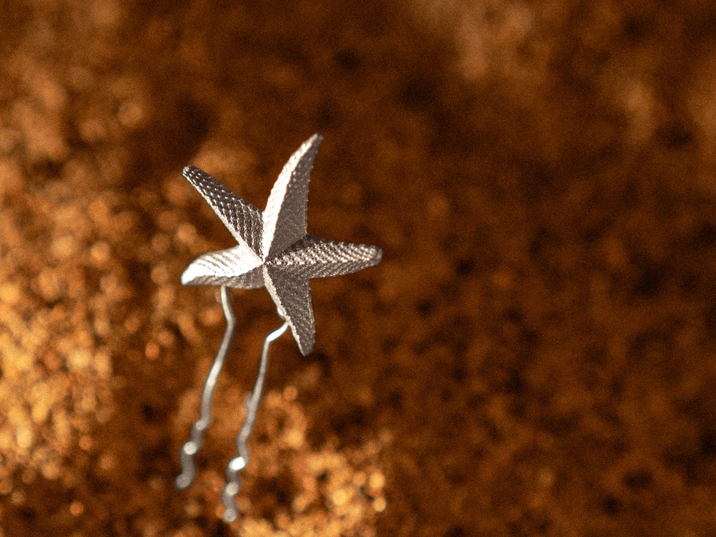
How far away from the viewer does the starfish arm at 288,202 sit? No need to be exact.
14 centimeters

What's the depth to the spot at 127,328? No need to be exact.
18 centimeters

Under 30 centimeters from the camera, the starfish hair pin at 272,269? Answer yes or no.
yes

Give me the range from the camera to the wavy metal prong at 246,433. No need to be exact.
16 centimeters

How far away does the spot at 268,500 sit from the point where this was shot? No need to be exact.
17 centimeters

The spot at 32,329 — depth? No need to be exact.
18 centimeters

Compute the depth of the spot at 440,412 in camera coordinates. No need to be exact.
19 centimeters

